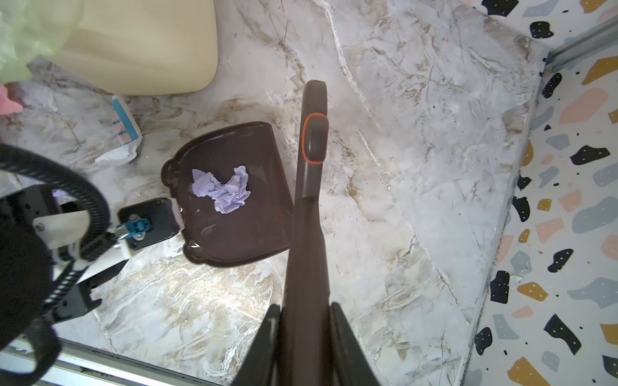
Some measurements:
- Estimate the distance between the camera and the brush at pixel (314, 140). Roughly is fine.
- The brush at pixel (314, 140) sits about 14 cm away.
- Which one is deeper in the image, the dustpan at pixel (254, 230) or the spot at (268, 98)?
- It's the spot at (268, 98).
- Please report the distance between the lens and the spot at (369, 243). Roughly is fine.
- About 36 cm.
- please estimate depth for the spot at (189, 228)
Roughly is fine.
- The spot at (189, 228) sits about 27 cm away.
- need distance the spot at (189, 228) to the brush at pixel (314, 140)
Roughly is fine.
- Around 22 cm.
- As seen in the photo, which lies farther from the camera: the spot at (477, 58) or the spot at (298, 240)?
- the spot at (477, 58)
